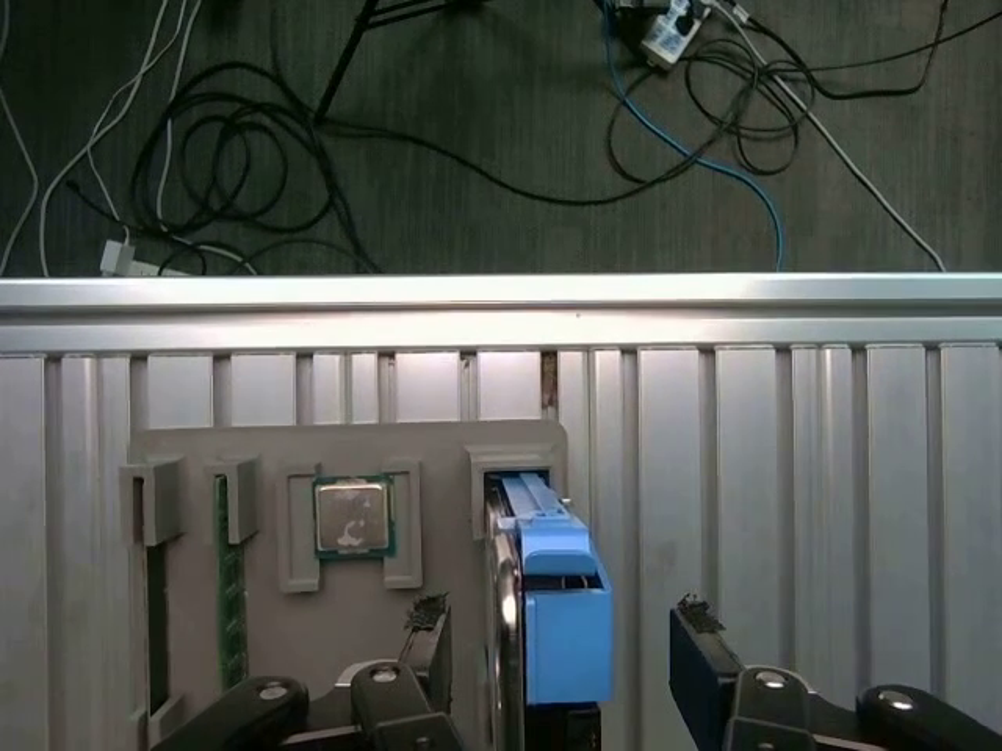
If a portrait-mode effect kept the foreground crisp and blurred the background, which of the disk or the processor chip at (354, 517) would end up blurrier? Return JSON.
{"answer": "the processor chip"}

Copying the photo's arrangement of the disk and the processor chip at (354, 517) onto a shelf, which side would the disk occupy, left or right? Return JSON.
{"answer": "right"}

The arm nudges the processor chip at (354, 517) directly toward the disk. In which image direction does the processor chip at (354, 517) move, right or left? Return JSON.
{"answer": "right"}

